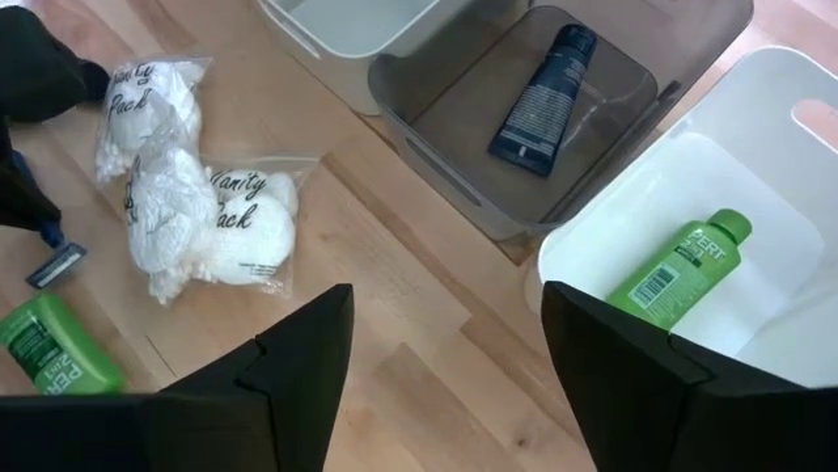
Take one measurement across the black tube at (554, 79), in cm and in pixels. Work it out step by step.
Actual size ≈ 10.5 cm
Edges: (517, 164), (579, 25)
Apparent size = sqrt((579 - 517)^2 + (164 - 25)^2) = 152 px
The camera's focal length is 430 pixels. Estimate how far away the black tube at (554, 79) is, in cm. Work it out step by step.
Distance = focal length * actual size / apparent size = 430 * 10.5 / 152 = 29.7 cm
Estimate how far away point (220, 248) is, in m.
0.271
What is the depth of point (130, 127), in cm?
29.1
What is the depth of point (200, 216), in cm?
25.1
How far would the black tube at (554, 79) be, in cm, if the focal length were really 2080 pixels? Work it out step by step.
Distance = focal length * actual size / apparent size = 2080 * 10.5 / 152 = 143.7 cm
